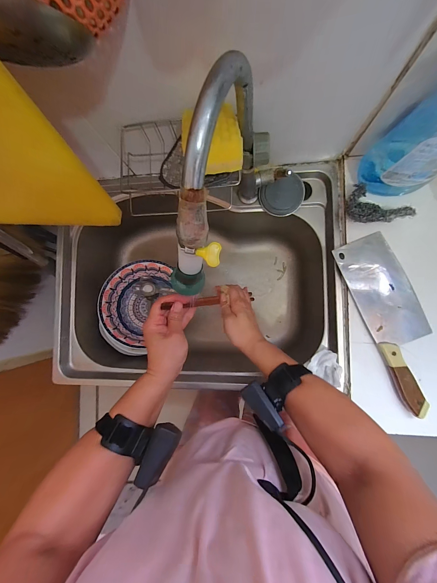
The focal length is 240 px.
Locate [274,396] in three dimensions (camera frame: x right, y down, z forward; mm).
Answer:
(80, 150, 347)

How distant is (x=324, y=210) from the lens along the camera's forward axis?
0.469 m

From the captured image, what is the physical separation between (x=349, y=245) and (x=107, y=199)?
0.391 metres

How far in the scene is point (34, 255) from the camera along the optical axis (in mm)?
529

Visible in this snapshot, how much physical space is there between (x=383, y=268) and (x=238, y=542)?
1.401 ft

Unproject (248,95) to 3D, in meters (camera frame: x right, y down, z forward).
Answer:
(0.029, -0.195, 0.241)

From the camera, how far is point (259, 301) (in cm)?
64.7

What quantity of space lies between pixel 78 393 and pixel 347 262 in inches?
45.77

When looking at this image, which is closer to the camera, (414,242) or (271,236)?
(271,236)

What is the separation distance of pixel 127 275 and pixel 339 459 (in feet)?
1.736

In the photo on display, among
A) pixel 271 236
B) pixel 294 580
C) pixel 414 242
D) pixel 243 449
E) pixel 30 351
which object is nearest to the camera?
pixel 294 580

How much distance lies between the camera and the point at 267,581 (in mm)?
167

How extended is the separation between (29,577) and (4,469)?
2.907 ft

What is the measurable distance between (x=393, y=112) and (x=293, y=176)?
0.162 m

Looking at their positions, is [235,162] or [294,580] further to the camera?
[235,162]

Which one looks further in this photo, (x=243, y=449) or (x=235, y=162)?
(x=243, y=449)

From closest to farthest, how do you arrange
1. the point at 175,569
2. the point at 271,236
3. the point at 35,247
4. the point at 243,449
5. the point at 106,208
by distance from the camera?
1. the point at 175,569
2. the point at 106,208
3. the point at 243,449
4. the point at 35,247
5. the point at 271,236

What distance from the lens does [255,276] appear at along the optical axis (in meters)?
0.654

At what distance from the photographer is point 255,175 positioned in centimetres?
42.6

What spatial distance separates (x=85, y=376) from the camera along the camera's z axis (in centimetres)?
52.3

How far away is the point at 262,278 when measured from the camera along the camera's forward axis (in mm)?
650

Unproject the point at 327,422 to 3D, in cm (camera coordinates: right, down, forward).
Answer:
(13.2, 15.9, 29.3)

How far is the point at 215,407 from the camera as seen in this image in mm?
655
